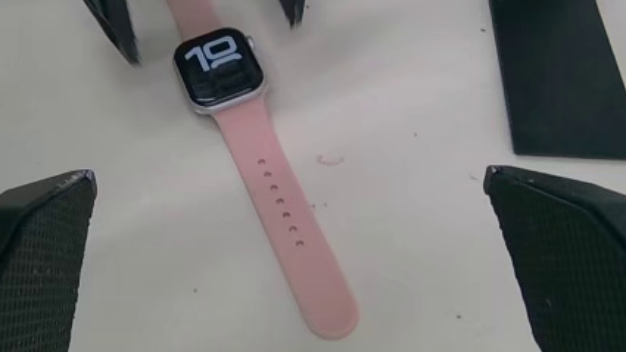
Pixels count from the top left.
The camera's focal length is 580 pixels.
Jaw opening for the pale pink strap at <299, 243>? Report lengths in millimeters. 21 mm.
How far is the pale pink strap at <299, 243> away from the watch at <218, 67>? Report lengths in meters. 0.082 m.
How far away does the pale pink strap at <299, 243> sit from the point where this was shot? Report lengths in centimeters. 23.6 cm.
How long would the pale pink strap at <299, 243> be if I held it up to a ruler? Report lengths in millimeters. 105 mm.
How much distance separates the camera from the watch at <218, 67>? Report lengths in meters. 0.252 m.
